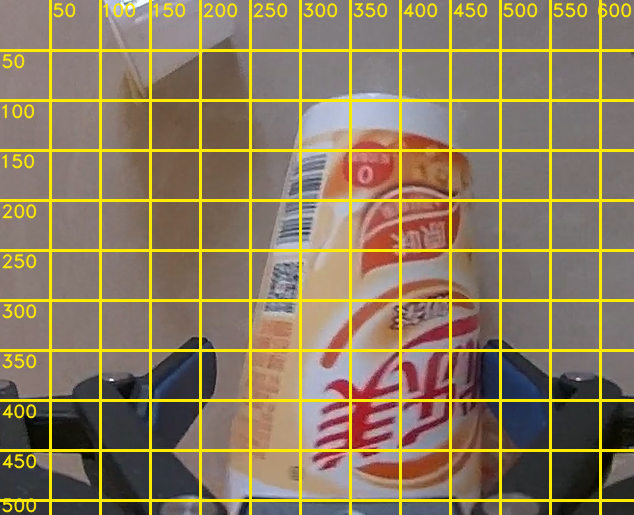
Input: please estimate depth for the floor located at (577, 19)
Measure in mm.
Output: 192mm
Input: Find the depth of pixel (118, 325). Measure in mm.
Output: 203mm
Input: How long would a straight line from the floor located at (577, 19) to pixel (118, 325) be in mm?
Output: 225mm
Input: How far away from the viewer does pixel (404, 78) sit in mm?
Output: 197mm
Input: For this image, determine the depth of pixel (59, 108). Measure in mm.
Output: 213mm
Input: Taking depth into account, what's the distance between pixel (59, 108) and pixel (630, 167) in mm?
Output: 240mm
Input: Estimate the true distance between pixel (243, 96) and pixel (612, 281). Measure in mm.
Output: 159mm
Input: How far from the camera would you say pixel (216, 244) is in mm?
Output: 201mm
